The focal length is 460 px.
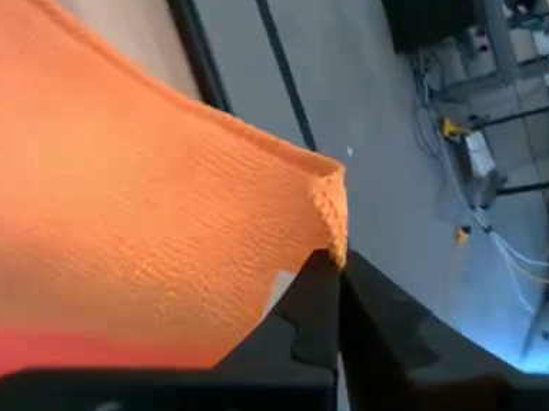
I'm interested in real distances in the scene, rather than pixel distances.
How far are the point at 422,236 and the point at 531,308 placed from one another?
6.673ft

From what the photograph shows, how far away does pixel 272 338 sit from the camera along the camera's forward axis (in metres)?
0.066

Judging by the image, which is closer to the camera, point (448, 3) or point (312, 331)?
point (312, 331)

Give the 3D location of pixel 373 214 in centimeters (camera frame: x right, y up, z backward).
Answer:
(51.2, -4.7, -238.3)

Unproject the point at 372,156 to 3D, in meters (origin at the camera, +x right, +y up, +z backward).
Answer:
(0.518, 0.261, -2.439)

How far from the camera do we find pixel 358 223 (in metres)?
2.273

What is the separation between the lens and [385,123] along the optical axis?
258.7 cm

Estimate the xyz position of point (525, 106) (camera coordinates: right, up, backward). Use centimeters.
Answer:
(222.0, 88.0, -399.9)

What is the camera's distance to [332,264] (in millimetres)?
97

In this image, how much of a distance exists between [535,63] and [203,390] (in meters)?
3.255

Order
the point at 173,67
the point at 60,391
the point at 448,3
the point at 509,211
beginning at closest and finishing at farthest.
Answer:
the point at 60,391, the point at 173,67, the point at 448,3, the point at 509,211

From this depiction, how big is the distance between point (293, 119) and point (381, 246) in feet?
2.833

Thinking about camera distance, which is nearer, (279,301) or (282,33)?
(279,301)

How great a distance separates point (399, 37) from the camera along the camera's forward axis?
2789mm

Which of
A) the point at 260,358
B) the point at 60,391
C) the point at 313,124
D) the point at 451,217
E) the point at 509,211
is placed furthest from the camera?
the point at 509,211

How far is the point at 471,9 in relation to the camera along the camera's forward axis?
2.541m

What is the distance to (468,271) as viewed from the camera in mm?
3162

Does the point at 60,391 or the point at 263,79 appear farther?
the point at 263,79

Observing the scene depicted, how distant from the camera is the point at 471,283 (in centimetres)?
317.7

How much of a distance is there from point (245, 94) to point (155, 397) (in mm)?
1786

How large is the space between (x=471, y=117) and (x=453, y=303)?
1.408 metres

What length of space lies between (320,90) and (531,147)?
317.0 cm

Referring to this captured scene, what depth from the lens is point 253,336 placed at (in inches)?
2.65
